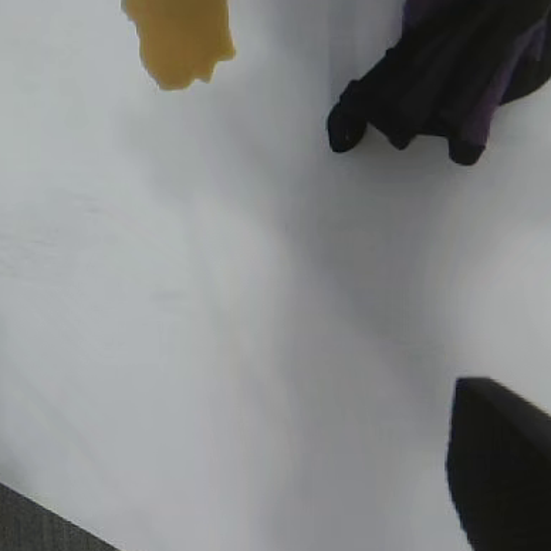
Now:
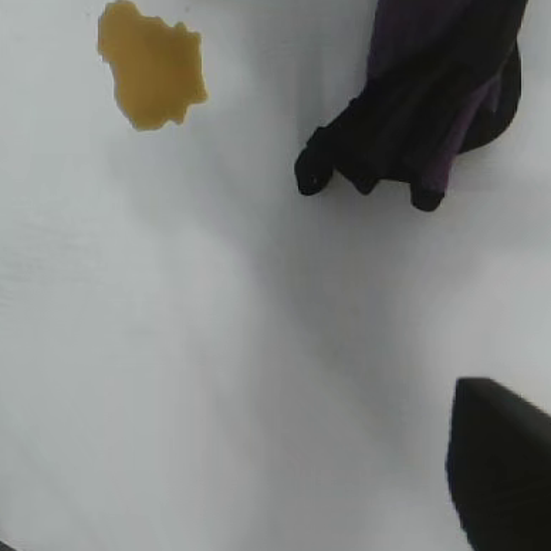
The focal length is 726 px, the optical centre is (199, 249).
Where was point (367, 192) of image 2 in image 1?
[402, 147]
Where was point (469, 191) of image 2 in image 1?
[510, 144]
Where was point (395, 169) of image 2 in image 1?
[432, 123]
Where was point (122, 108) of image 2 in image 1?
[148, 67]
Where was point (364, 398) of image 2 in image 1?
[398, 360]
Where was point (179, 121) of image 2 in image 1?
[206, 79]
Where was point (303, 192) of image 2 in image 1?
[335, 149]
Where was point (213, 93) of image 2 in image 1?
[241, 49]
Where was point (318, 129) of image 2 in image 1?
[352, 83]
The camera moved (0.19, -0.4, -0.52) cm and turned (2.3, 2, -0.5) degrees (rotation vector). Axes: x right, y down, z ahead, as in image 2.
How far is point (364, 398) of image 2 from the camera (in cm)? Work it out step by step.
In image 1: (398, 360)
Lens distortion: small
Without the rotation = (398, 360) rotated by (-2.3, -2, 0.5) degrees = (371, 391)
Parallax in x = 371 - 364 = 7 px, too small to triangulate
Estimated depth: about 30.8 cm
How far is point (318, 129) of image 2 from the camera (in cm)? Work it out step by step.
In image 1: (352, 83)
Lens distortion: small
Without the rotation = (352, 83) rotated by (-2.3, -2, 0.5) degrees = (326, 116)
Parallax in y = 116 - 129 = -13 px
Pixels from centre = 116 - 249 = -133 px
Depth = (focal length * move down - pixels from centre * move ahead) / parallax = (726 * (-0.4) - (-133) * (-0.52)) / (-13) = (-290.4 - 69.16) / (-13) = -359.56 / (-13) = 27.7 cm
